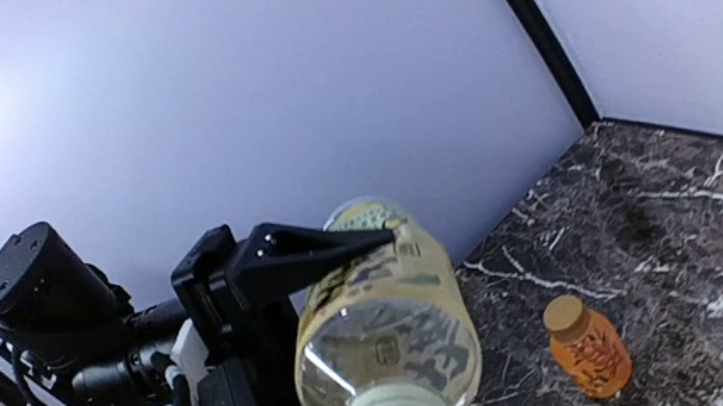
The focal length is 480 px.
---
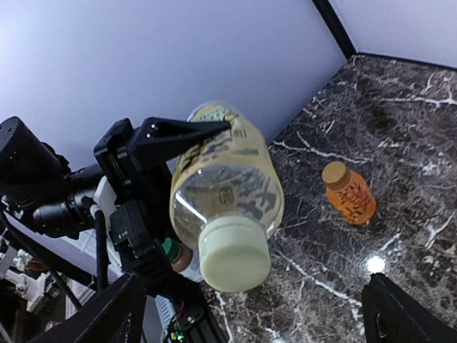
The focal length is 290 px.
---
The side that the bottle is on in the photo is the right.
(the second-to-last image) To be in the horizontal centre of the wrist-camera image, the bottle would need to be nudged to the left.
